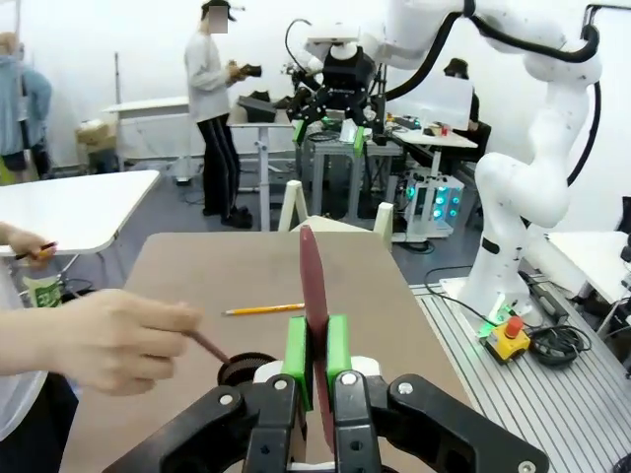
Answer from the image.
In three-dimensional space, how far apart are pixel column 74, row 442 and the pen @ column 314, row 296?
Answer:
About 18.8 inches
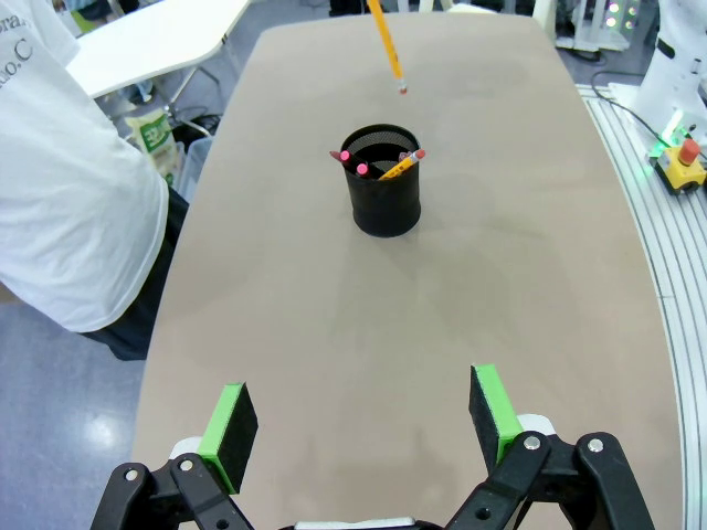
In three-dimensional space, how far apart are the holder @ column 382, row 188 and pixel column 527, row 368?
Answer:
About 9.1 inches
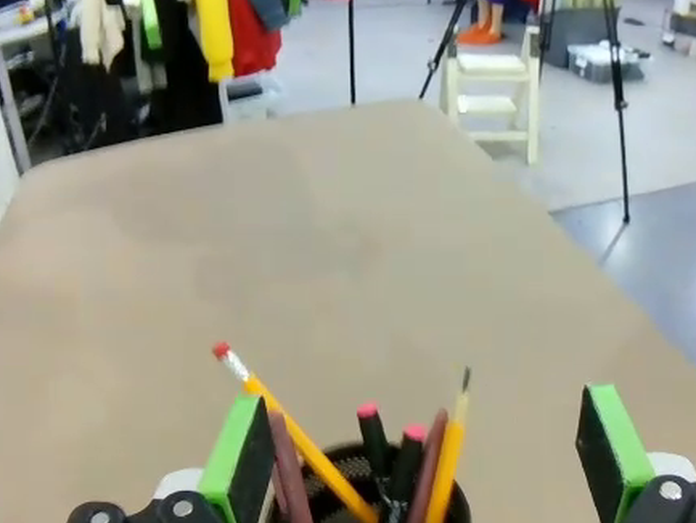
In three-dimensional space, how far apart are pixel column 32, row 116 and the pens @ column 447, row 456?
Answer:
About 135.2 inches
